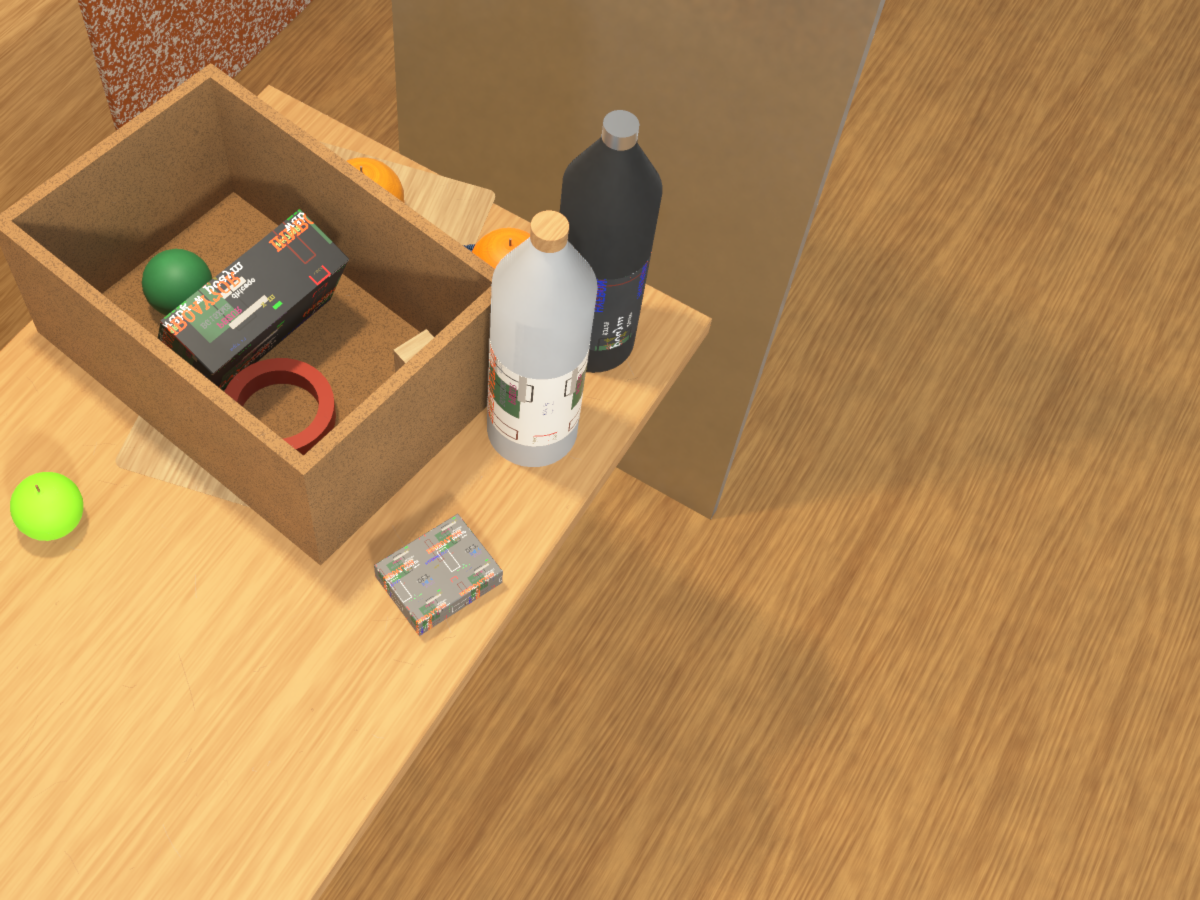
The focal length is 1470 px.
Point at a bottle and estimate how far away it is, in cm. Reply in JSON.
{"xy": [539, 345], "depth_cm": 121.9}
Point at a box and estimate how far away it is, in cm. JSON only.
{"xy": [255, 301], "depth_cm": 133.6}
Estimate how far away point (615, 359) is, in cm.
144.8
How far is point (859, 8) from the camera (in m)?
1.425
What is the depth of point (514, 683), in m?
2.182
